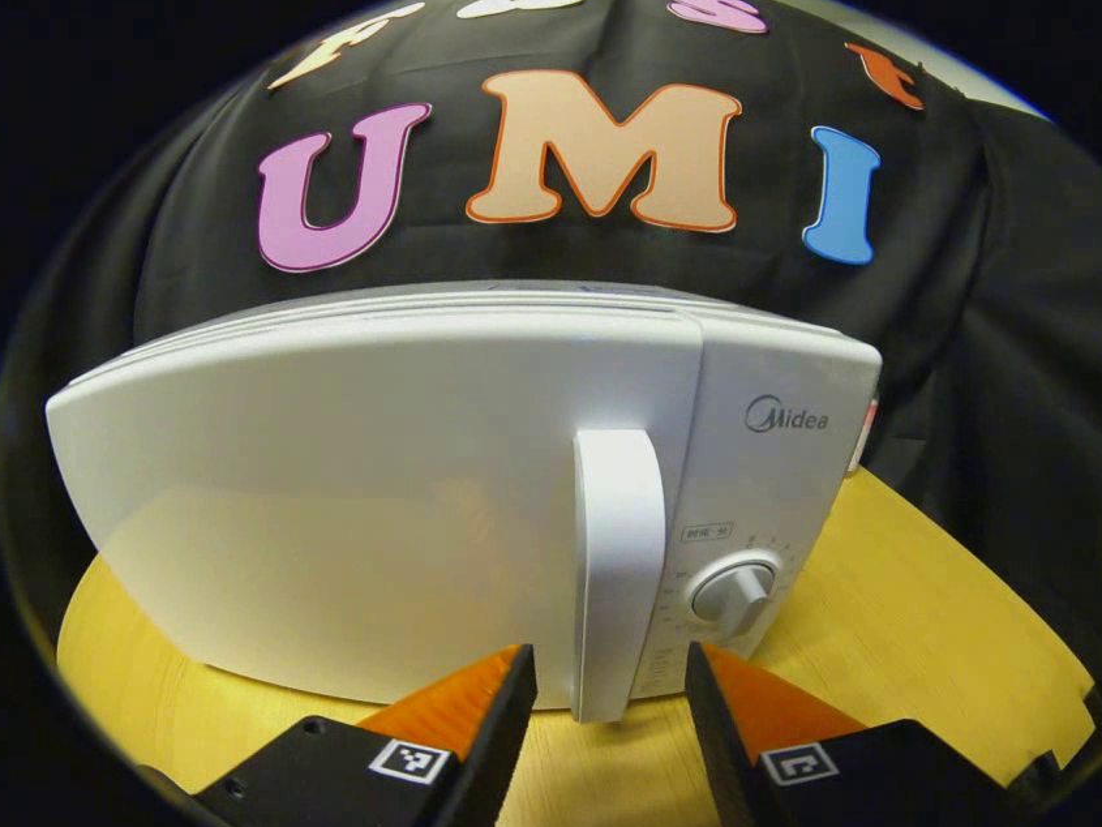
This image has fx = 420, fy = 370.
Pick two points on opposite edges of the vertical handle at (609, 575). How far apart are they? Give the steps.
True size ≈ 2.1 cm
Edges: (579, 575), (660, 576)
Apparent size = √((660 − 579)² + (576 − 575)²) = 81 px
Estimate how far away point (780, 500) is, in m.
0.134
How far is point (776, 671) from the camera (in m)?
0.243
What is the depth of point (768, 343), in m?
0.103
